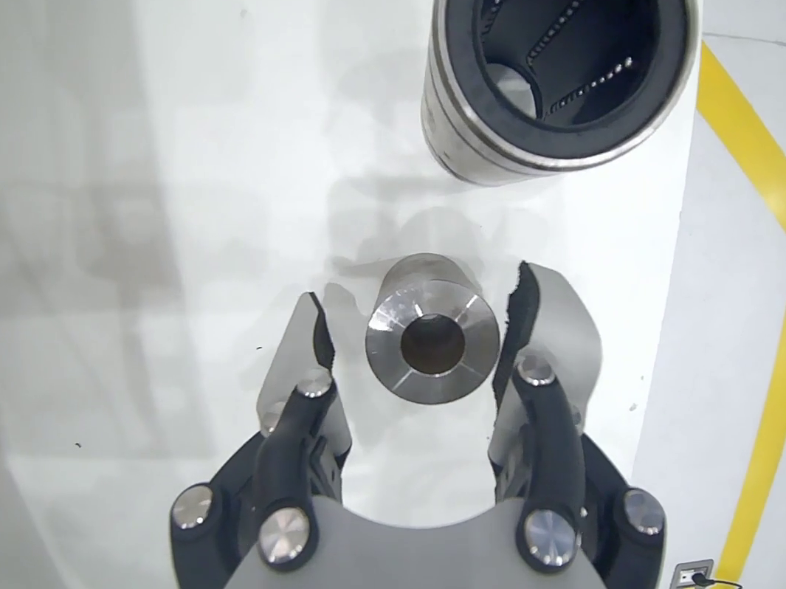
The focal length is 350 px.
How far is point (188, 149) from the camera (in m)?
0.126
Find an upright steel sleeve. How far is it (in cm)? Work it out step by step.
Pixel: (432, 348)
Edge pixels: (374, 372), (478, 293)
Size in pixels = sqrt((478 - 374)^2 + (372 - 293)^2) = 131 px
Physical size: about 3.6 cm
Distance from the camera = focal length * physical size / size in pixels = 350 * 3.6 / 131 = 9.6 cm
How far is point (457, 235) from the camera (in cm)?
13.7
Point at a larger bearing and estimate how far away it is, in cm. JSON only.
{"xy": [559, 50], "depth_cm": 9.3}
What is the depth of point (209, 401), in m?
0.152
